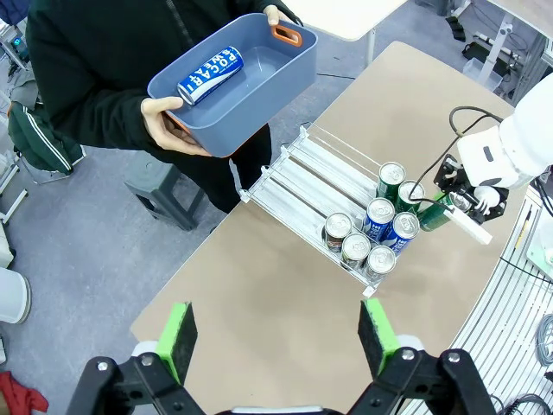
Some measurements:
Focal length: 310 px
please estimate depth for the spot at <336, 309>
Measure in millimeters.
630 mm

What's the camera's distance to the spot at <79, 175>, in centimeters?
200.9 cm

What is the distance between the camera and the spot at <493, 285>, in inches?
27.6 in

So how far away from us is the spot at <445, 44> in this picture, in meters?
2.047 m

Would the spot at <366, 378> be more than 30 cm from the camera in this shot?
yes

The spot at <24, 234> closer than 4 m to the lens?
yes

